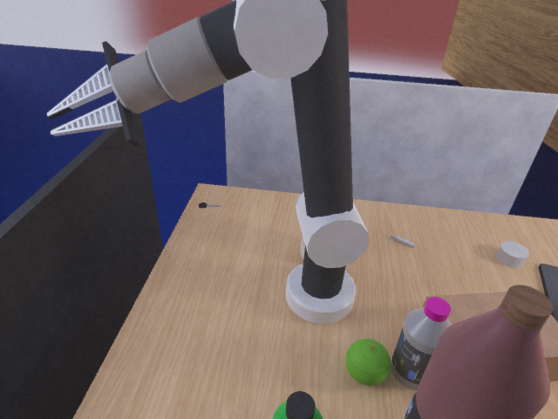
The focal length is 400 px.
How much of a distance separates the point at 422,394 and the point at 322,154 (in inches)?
10.97

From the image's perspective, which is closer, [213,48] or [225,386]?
[213,48]

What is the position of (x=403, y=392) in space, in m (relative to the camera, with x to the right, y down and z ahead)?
(0.174, 0.256, 0.560)

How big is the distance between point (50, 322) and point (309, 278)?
1.393 ft

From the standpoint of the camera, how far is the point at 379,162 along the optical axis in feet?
4.123

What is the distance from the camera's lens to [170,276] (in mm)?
721

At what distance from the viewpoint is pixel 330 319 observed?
642 millimetres

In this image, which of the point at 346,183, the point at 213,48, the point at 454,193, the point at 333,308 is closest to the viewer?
the point at 213,48

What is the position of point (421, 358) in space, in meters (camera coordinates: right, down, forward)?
(0.187, 0.194, 0.523)

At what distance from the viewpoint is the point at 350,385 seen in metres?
0.565

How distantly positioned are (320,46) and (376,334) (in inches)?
17.69

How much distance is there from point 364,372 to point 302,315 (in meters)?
0.142

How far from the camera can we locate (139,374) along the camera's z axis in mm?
565

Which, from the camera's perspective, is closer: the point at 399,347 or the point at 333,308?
the point at 399,347

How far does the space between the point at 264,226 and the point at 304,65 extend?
0.488 meters

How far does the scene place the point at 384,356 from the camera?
0.545m

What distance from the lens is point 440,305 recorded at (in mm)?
507

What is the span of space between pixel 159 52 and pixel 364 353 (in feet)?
1.467

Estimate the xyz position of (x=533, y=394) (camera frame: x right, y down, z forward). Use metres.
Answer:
(0.191, 0.139, 0.301)

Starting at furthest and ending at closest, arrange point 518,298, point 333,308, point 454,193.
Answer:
point 454,193, point 333,308, point 518,298

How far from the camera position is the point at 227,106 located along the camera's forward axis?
1207mm

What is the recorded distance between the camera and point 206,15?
40.6 centimetres

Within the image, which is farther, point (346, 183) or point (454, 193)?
point (454, 193)
